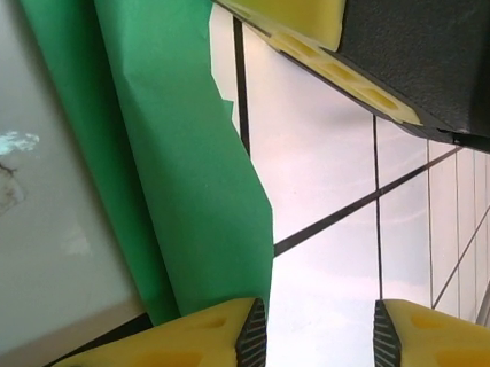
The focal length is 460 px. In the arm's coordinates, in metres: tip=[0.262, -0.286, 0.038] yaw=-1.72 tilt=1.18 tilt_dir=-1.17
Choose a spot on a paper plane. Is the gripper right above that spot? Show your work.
Paper plane: at (166, 106)
Spot straight below the gripper: (205, 301)
Error right in the image: about -0.022 m
Error up in the image: about 0.043 m
Image right, in the arm's axes = (cos(yaw), sin(yaw)) = (cos(-1.72), sin(-1.72)) = (-0.149, -0.989)
Image up, in the arm's axes = (-sin(yaw), cos(yaw)) = (0.989, -0.149)
Move = error right * image right + error up * image up = -0.022 * (-0.149, -0.989) + 0.043 * (0.989, -0.149) = (0.046, 0.015) m
Goal = tip + move = (0.262, -0.286) + (0.046, 0.015) = (0.308, -0.271) m
Length of the move = sqrt(0.046^2 + 0.015^2) = 0.048 m
Lined up (within 0.02 m)? 0.048 >= 0.02, so no
